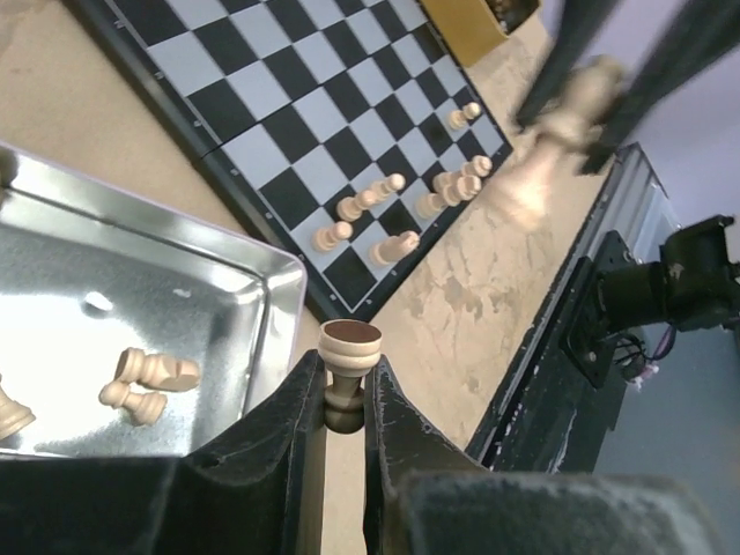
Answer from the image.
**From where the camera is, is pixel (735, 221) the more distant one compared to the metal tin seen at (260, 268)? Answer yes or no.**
yes

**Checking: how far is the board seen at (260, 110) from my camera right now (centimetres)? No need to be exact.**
31 cm

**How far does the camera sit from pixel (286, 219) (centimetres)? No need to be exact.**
31 cm

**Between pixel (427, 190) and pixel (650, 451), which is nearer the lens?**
pixel (427, 190)

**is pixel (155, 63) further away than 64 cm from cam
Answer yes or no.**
no

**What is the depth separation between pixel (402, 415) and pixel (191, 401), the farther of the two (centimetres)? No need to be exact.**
17 cm

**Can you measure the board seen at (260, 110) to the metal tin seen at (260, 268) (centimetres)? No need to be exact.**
10 cm

